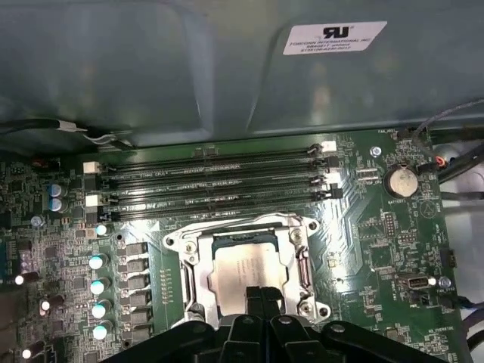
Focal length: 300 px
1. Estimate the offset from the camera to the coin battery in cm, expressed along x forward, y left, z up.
20.3, -11.0, 0.4
